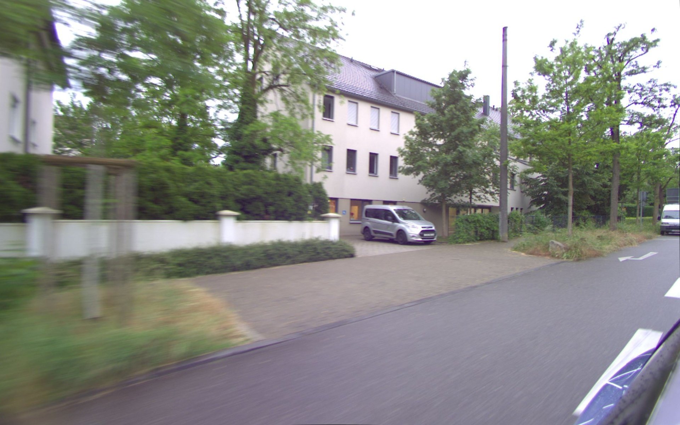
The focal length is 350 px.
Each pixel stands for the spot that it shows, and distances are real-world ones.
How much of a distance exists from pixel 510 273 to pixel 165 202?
8.81 metres

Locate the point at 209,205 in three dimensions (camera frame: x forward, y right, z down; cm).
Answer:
(907, -324, -6)

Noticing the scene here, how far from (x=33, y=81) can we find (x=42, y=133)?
16371mm

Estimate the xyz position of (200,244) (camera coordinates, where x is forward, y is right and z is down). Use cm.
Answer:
(886, -340, 88)

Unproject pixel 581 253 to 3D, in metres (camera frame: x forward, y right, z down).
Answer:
(12.96, 9.07, 1.58)

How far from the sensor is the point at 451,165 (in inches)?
636

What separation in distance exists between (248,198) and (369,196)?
499 inches

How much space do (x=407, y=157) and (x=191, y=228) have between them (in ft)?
40.3

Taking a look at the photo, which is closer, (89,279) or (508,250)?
(89,279)

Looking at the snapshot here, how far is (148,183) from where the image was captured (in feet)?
26.6

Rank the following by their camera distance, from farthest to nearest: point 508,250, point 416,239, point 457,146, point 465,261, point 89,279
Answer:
point 457,146 > point 416,239 > point 508,250 > point 465,261 > point 89,279

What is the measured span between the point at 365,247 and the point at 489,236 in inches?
327

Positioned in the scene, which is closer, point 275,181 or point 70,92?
point 70,92

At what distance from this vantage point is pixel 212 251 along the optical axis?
848cm

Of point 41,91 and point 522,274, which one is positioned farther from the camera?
point 522,274

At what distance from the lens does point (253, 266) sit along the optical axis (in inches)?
344

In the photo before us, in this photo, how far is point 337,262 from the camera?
9926 millimetres

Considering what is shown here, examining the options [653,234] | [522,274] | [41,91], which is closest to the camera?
[41,91]

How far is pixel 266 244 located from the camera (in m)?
9.40

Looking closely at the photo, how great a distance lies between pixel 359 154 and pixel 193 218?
13.9 meters

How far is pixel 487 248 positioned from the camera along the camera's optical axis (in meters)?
14.2

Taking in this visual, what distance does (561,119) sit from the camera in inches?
678

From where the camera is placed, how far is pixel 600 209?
38.3 meters
